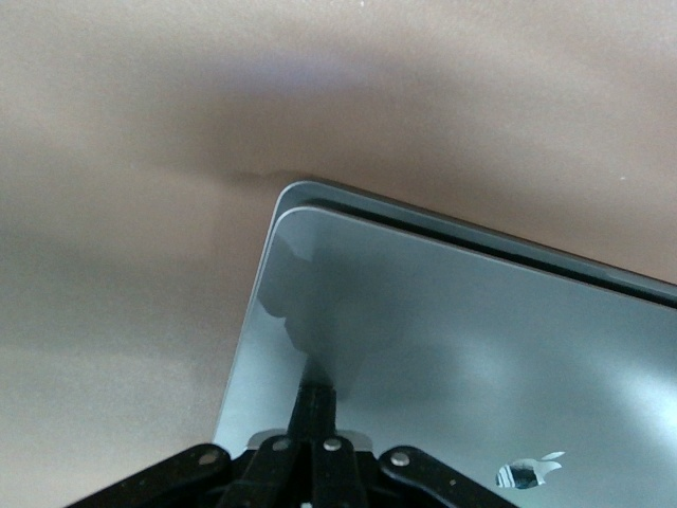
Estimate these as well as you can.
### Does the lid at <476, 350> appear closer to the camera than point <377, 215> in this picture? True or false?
False

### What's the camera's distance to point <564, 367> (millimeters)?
It's 173 mm away.

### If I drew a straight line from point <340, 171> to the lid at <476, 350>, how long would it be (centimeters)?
9.1 cm

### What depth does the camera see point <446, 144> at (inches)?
It's roughly 5.1 in from the lens.

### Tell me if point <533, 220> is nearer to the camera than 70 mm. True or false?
False

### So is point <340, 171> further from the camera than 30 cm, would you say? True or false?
False

